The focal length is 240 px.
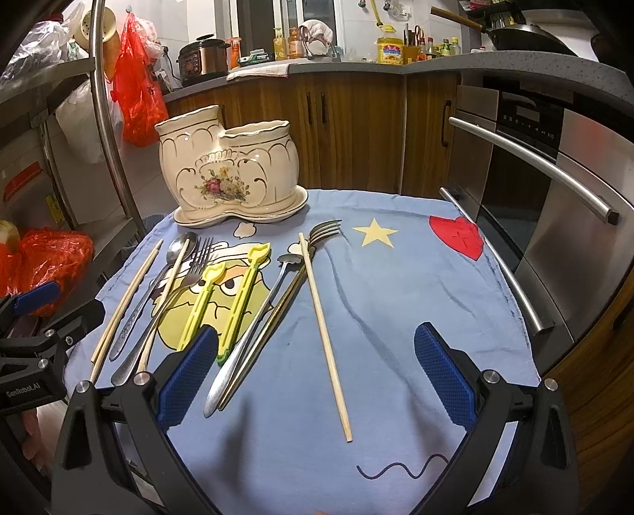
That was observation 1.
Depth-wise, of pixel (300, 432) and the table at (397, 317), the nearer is pixel (300, 432).
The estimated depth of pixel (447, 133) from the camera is 576 mm.
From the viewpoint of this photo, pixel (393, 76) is 807 mm away.
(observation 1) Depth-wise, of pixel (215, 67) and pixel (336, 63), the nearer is pixel (336, 63).
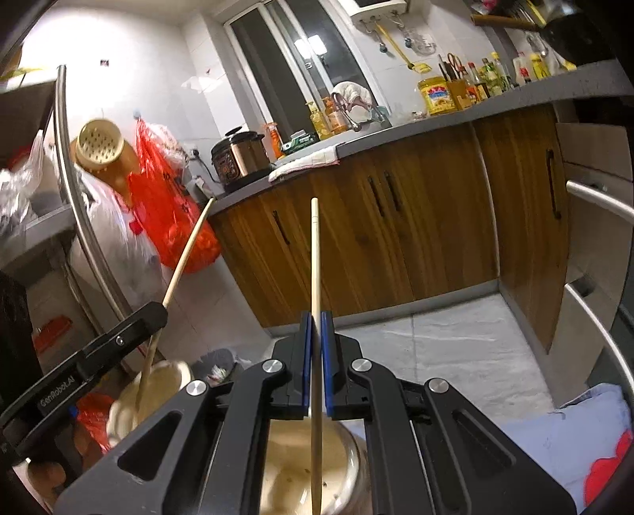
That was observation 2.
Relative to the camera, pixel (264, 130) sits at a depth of 1441 mm.
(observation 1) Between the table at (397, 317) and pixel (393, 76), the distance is 1097 mm.
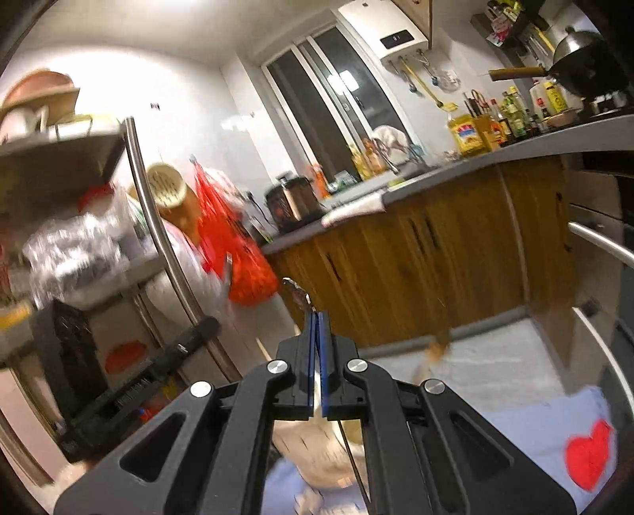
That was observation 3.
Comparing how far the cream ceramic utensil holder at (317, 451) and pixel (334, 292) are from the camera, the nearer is the cream ceramic utensil holder at (317, 451).
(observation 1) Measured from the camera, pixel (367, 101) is 902 mm away.
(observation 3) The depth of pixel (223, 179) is 1043 mm.
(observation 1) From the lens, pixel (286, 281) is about 218 mm away.
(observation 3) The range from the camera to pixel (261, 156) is 1558 mm.
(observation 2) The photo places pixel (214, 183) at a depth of 1176 mm.
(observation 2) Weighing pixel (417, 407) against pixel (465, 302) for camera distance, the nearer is pixel (417, 407).
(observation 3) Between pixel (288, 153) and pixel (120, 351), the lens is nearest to pixel (120, 351).
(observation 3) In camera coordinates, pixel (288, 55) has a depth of 1476 mm.
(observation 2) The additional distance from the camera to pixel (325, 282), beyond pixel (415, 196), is 252 mm.
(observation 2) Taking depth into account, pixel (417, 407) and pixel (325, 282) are 1001 mm apart.
